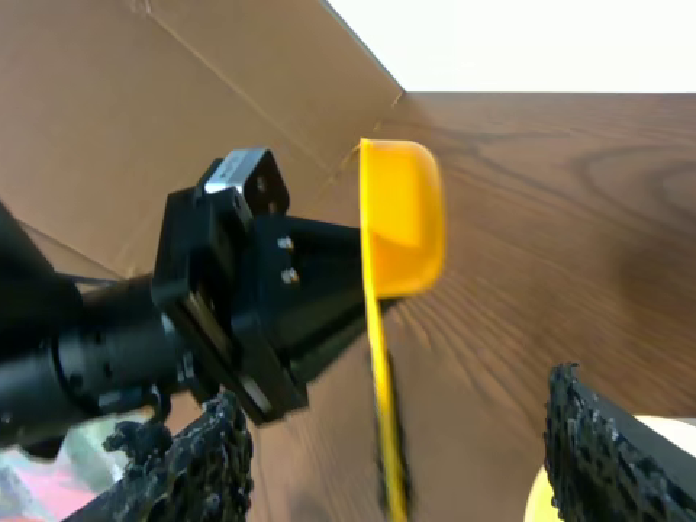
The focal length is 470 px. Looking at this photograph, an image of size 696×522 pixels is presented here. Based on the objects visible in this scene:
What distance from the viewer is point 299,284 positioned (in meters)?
0.184

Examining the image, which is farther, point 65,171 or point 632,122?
point 65,171

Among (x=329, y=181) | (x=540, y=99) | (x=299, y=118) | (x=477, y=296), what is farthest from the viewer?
(x=329, y=181)

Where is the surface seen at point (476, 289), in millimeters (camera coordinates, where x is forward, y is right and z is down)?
(484, 135, 30)

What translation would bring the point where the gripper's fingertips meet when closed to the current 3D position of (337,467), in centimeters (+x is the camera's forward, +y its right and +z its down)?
(39.4, -1.7, 17.9)

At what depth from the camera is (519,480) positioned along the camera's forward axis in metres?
0.342

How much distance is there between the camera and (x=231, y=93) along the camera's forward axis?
2.712 feet

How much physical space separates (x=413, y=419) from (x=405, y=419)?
1.1 cm

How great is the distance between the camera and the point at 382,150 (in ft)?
0.547

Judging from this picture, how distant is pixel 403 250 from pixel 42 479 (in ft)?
3.425

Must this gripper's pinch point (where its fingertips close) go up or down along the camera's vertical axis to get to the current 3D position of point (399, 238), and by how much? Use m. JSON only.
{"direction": "up", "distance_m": 0.042}

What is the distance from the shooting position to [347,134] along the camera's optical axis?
0.922 metres

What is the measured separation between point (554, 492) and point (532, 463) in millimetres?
304

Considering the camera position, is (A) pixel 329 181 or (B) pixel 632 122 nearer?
(B) pixel 632 122

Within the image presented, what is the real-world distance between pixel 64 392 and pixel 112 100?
717 mm

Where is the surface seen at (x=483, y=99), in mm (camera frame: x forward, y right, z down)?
(691, 204, -243)

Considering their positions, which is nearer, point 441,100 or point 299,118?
point 441,100

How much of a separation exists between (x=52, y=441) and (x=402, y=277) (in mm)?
166

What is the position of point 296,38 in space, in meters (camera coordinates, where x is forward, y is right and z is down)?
(0.829, -0.089, -0.391)

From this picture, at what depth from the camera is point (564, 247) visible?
0.430 meters

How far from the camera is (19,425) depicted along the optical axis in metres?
0.189

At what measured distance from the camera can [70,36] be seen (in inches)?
28.86

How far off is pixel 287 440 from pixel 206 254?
456 mm

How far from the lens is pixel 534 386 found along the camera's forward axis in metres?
0.376

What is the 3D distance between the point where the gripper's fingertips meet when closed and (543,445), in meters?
0.031

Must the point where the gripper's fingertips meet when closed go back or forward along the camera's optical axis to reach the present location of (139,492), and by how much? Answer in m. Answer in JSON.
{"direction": "back", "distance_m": 0.029}

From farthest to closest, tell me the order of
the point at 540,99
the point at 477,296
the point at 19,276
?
the point at 540,99 > the point at 477,296 > the point at 19,276
